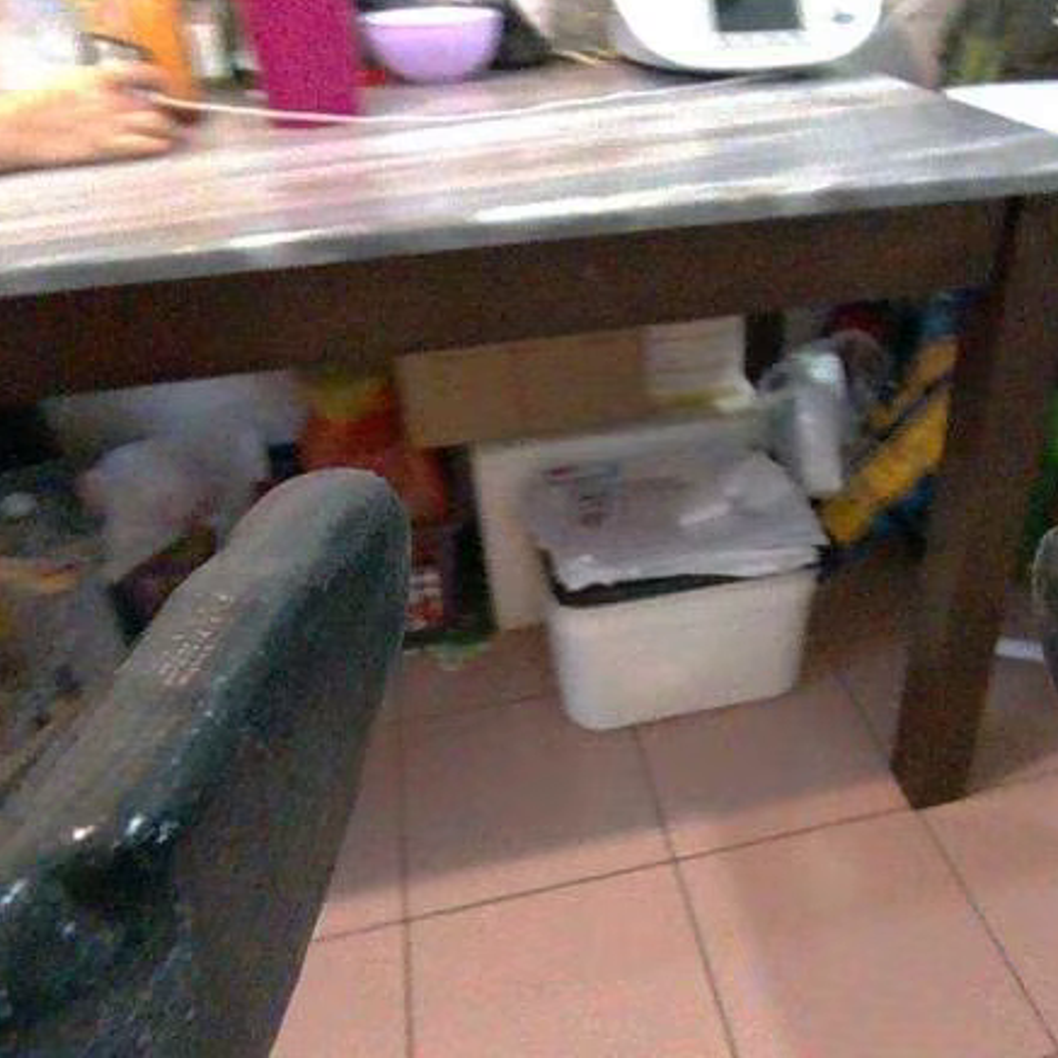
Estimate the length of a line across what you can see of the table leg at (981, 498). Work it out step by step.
Actual span ≈ 7.6 cm
Edges: (938, 490), (1024, 506)
Apparent span = √((1024 - 938)² + (506 - 490)²) = 87 px
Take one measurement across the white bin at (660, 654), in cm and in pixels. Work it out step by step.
Actual span ≈ 29.1 cm
Edges: (555, 666), (802, 638)
Apparent span = √((802 - 555)² + (666 - 638)²) = 249 px
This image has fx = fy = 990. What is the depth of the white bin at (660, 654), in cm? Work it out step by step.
Depth = focal length × actual span / apparent span = 990 × 29.1 / 249 = 115.7 cm
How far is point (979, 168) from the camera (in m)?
0.671
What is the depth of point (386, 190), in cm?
65.3
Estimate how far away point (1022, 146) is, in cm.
71.8
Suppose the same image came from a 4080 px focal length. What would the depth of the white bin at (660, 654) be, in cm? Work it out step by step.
Depth = focal length × actual span / apparent span = 4080 × 29.1 / 249 = 476.8 cm
